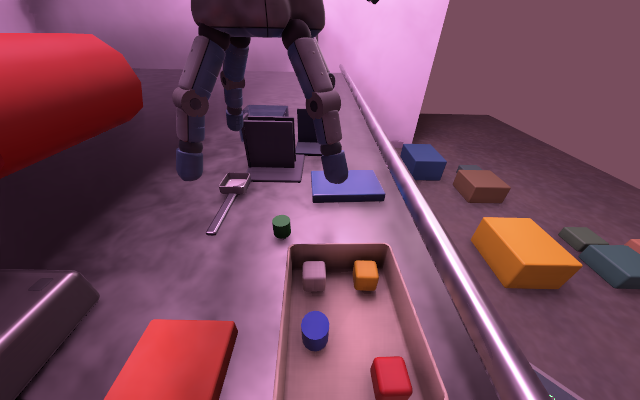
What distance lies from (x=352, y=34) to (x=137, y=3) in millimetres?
1702

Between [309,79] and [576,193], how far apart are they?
8.373ft

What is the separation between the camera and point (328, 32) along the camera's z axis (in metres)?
1.887

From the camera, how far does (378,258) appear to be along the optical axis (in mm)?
285

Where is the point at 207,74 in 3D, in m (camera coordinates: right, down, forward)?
(-0.087, -0.097, 0.178)

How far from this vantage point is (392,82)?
2.098 m

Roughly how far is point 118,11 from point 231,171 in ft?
7.895

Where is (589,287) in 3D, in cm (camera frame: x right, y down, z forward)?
(129.4, 42.0, 110.4)

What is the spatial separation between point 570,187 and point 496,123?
1.704m

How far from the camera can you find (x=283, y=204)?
15.89 inches

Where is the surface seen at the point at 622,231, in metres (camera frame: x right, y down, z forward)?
(1.883, 0.196, 1.432)

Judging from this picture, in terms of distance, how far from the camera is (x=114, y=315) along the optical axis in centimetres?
24.2

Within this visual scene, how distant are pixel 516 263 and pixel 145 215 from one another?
135.3cm

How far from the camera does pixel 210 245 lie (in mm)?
323

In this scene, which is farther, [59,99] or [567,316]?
[567,316]

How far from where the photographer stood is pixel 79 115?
0.070 m

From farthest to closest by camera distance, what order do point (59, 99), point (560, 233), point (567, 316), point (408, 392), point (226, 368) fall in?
point (560, 233) > point (567, 316) > point (226, 368) > point (408, 392) > point (59, 99)

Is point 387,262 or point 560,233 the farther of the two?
point 560,233

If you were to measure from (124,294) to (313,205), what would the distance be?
0.272m

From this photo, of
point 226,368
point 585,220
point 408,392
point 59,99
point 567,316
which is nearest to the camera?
point 59,99

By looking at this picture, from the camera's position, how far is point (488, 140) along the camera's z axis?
8.709ft

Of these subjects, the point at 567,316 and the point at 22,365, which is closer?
the point at 22,365

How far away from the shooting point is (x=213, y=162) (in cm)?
52.8
